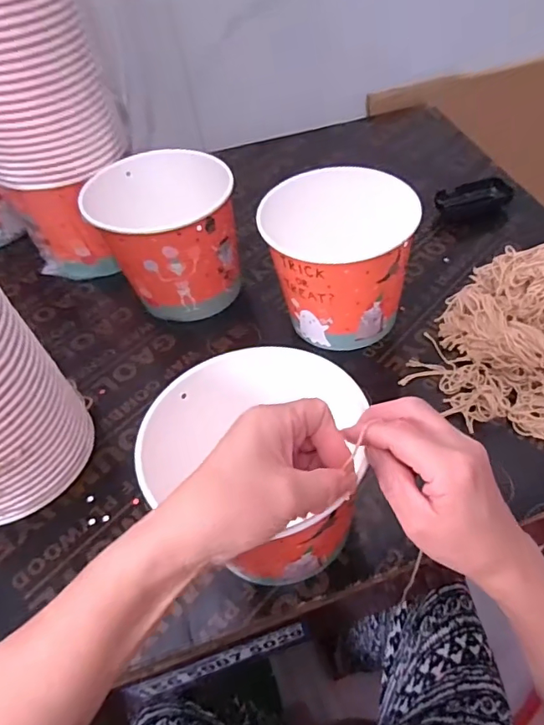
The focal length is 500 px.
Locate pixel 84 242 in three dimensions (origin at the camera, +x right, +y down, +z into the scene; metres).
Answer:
(-0.230, -0.141, 0.707)

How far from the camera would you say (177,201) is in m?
0.589

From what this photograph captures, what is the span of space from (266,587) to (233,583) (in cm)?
2.8

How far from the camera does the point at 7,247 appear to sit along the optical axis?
844 mm

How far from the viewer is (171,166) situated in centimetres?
64.6

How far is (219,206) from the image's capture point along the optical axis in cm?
57.7

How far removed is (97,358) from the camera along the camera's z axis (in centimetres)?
64.7

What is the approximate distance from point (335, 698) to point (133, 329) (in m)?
0.842

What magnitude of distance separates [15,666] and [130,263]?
444mm

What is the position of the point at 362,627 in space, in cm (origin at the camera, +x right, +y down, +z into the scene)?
(14.6, 42.5, 72.6)

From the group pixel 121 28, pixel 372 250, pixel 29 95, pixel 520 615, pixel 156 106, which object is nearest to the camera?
pixel 520 615

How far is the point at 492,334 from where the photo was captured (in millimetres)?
516

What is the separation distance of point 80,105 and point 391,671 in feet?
2.483

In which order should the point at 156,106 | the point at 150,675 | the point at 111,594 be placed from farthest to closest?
1. the point at 156,106
2. the point at 150,675
3. the point at 111,594

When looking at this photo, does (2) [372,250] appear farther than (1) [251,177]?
No

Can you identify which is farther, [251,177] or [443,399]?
[251,177]

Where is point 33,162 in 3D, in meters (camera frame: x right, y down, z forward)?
(-0.258, -0.213, 0.646)

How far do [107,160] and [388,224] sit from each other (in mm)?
357

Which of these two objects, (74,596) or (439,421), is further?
(439,421)

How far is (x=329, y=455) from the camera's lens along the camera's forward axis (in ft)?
0.970

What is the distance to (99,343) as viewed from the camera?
2.185 ft

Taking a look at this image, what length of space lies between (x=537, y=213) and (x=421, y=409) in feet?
1.843

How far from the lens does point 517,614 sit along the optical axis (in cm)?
27.8
